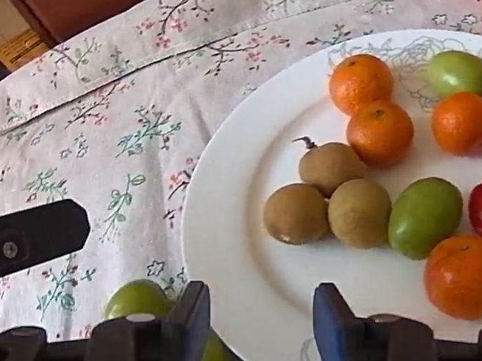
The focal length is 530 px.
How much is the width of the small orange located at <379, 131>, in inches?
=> I'd estimate 1.2 in.
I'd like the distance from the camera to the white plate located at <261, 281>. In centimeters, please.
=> It's roughly 22.7 cm from the lens.
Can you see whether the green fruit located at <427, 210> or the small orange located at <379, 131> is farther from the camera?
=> The small orange is further away.
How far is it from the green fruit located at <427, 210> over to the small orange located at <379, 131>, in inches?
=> 2.0 in or so.
